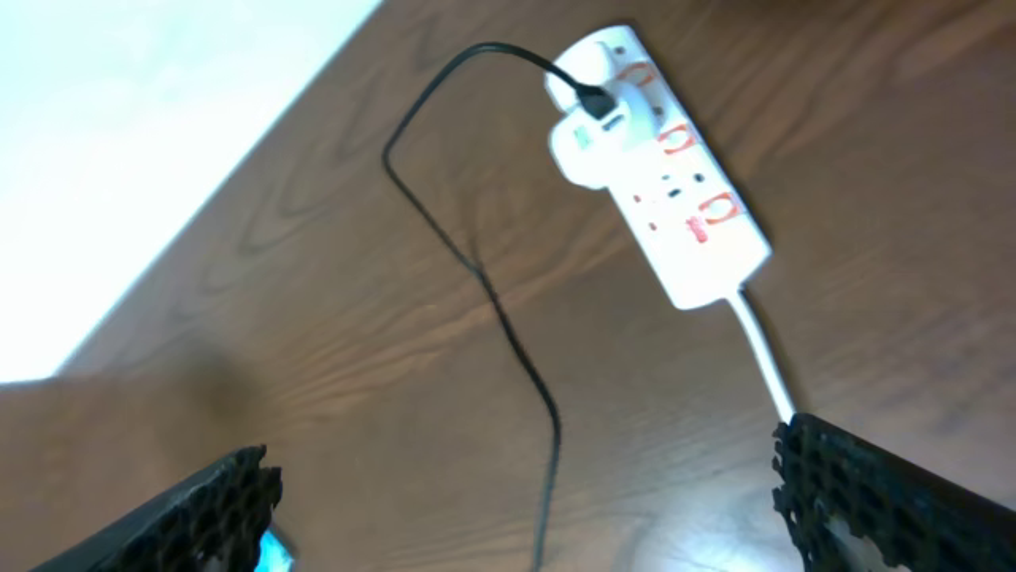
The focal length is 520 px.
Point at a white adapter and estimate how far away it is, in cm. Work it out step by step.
Location: (637, 153)
Endpoints: (564, 52), (778, 373)
Size in pixels = sqrt((778 - 564)**2 + (373 - 52)**2) = 386 px
Physical size ~ 26.0 cm
Distance from the camera = focal length * physical size / size in pixels = 520 * 26.0 / 386 = 35.0 cm
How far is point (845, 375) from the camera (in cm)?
30.1
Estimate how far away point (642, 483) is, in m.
0.36
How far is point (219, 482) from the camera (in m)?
0.08
